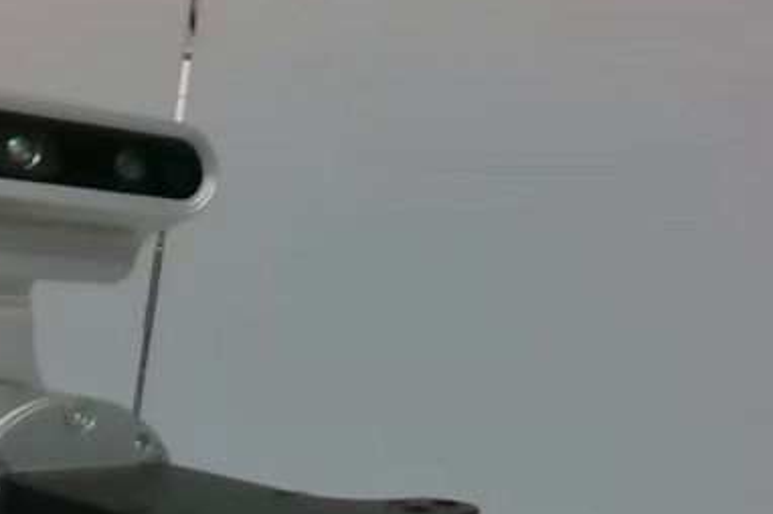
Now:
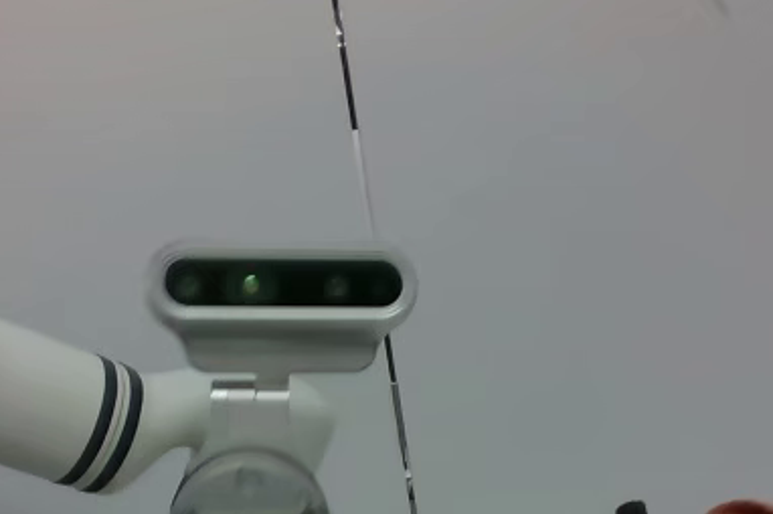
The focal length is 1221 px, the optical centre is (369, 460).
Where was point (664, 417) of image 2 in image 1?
[435, 387]
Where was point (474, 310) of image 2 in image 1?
[257, 192]
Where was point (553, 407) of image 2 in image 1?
[315, 336]
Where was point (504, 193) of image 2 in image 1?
[337, 62]
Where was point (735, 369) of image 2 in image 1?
[530, 359]
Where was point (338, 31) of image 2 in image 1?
out of view
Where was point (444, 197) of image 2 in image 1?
[261, 39]
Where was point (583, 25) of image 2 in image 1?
out of view
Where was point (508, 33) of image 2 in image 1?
out of view
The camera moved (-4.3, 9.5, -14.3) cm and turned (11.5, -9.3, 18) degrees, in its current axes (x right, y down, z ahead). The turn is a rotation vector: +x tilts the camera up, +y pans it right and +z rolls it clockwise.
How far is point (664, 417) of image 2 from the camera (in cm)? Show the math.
Same point in image 1: (435, 387)
Lens distortion: small
With the camera's turn undone = (435, 387) rotated by (-11.5, 9.3, -18) degrees = (648, 582)
Shift in y = 582 - 417 = 165 px
Pixels from centre = 582 - 460 = 122 px
Depth = (focal length * move down - pixels from centre * move ahead) / shift = (1221 * 9.5 - 122 * (-14.3)) / 165 = (11599.5 - (-1744.6)) / 165 = 13344.1 / 165 = 80.9 cm
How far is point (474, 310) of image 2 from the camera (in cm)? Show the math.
Same point in image 1: (257, 192)
Lens distortion: small
With the camera's turn undone = (257, 192) rotated by (-11.5, 9.3, -18) degrees = (416, 454)
Shift in y = 454 - 310 = 144 px
Pixels from centre = 454 - 460 = -6 px
Depth = (focal length * move down - pixels from centre * move ahead) / shift = (1221 * 9.5 - (-6) * (-14.3)) / 144 = (11599.5 - 85.8) / 144 = 11513.7 / 144 = 80.0 cm
